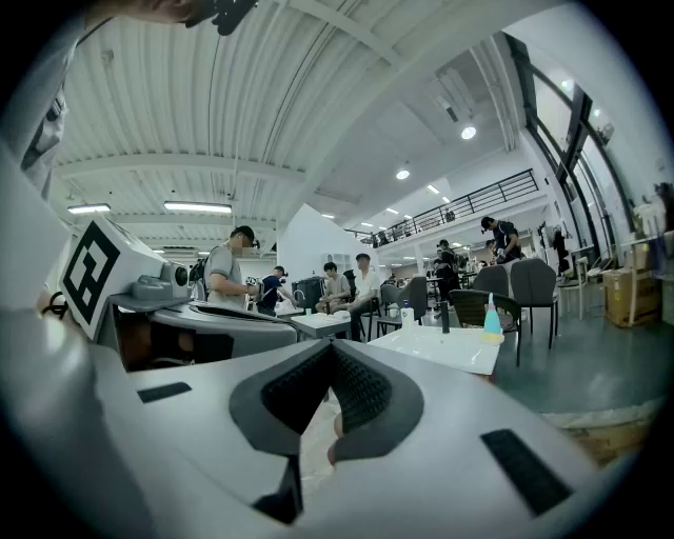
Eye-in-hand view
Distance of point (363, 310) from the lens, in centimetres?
189.3 centimetres
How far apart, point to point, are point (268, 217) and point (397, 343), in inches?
146.0 inches
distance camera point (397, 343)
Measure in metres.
0.758 metres
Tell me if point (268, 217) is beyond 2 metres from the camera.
yes
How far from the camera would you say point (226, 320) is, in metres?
0.093 metres
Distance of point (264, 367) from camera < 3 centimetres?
no
